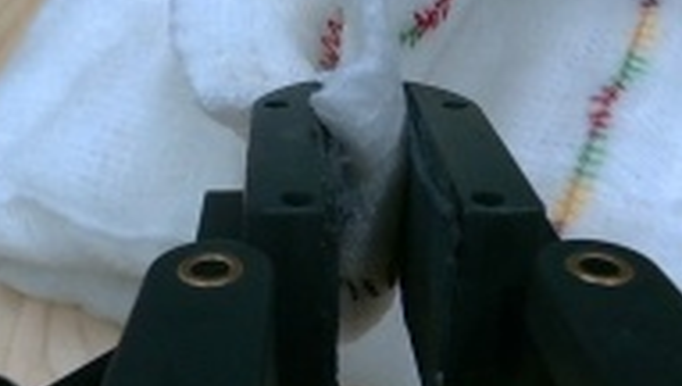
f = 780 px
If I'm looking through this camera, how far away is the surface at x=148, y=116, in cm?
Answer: 12.3cm
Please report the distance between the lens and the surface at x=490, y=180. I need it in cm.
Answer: 8.3cm
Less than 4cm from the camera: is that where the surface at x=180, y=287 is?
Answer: no
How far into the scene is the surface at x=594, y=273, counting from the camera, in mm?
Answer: 75mm
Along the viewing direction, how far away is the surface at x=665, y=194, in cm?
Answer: 14.4cm
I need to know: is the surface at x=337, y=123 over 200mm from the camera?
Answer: no
